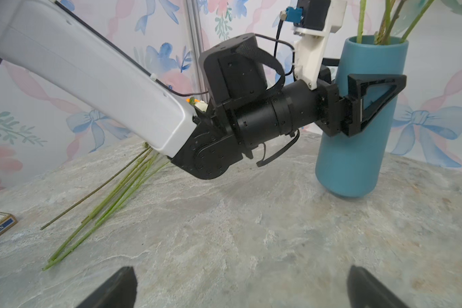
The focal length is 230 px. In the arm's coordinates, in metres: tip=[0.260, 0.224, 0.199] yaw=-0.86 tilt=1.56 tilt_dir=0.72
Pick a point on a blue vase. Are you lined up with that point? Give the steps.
Blue vase: at (349, 158)
Where the gripper would land if lowered vertically: below the image
Offset right in the image ≈ 0.159 m
Offset up in the image ≈ 0.235 m
Image right, in the arm's axes = (cos(yaw), sin(yaw)) = (cos(-0.86), sin(-0.86)) = (0.652, -0.758)
Image up, in the arm's axes = (-sin(yaw), cos(yaw)) = (0.758, 0.652)
Move = offset right × image right + offset up × image up = 0.159 × (0.652, -0.758) + 0.235 × (0.758, 0.652) = (0.282, 0.033) m
Goal = tip + move = (0.260, 0.224) + (0.282, 0.033) = (0.542, 0.257) m
Length of the move = √(0.282² + 0.033²) = 0.284 m
Lined up (within 0.02 m)? 0.284 ≥ 0.02, so no
